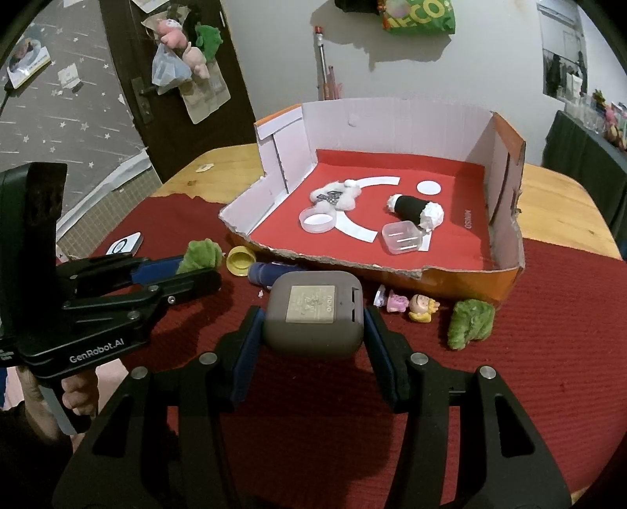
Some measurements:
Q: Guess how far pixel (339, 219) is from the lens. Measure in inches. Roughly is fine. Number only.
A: 10
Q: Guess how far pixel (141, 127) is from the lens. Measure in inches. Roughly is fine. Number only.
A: 32
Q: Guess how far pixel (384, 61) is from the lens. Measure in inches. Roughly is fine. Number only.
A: 35
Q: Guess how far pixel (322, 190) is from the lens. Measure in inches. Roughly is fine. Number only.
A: 12
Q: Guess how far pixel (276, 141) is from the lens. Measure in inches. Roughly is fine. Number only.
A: 11
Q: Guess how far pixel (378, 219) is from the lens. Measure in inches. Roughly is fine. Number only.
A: 10
